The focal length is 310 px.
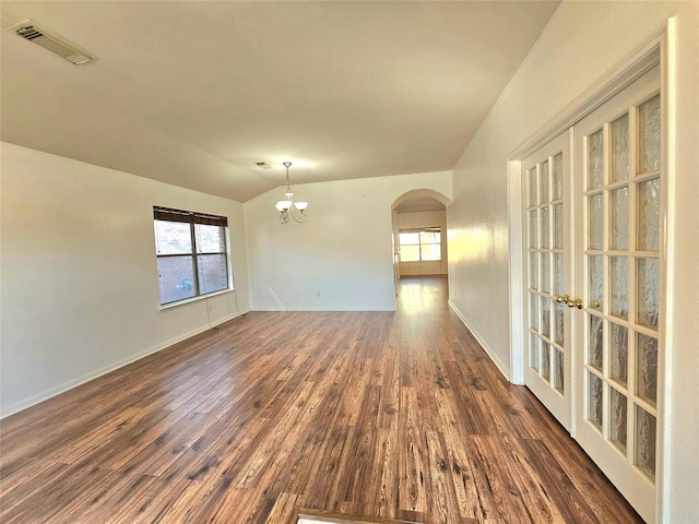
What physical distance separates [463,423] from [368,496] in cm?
98

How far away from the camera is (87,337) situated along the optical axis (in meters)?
3.46

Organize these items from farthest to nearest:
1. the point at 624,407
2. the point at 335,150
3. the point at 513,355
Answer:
the point at 335,150 > the point at 513,355 > the point at 624,407

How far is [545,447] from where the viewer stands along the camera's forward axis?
1963 millimetres

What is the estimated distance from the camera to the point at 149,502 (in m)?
1.69

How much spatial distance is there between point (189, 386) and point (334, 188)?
4561 mm

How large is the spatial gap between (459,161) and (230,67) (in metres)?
3.91

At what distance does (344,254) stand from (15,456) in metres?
5.14

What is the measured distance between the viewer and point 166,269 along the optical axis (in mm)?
4766

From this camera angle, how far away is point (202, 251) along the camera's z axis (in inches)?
222

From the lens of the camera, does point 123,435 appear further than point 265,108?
No

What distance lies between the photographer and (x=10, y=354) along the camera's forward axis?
2.79 m

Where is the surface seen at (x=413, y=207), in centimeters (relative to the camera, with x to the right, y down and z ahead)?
(239, -203, 1152)

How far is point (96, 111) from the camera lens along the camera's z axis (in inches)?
108

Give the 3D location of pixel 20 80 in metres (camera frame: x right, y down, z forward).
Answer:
(-2.35, -1.30, 2.19)

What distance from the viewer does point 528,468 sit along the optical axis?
1791 millimetres

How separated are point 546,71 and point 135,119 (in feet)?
11.5

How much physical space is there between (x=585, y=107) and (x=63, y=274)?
470 cm

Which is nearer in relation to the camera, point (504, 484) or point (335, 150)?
point (504, 484)

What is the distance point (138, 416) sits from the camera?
2.62m

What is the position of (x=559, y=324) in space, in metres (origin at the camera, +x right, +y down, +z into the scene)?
(1.50, 0.45, 2.19)

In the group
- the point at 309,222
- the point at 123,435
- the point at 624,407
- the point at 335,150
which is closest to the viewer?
the point at 624,407

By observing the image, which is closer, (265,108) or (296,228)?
(265,108)
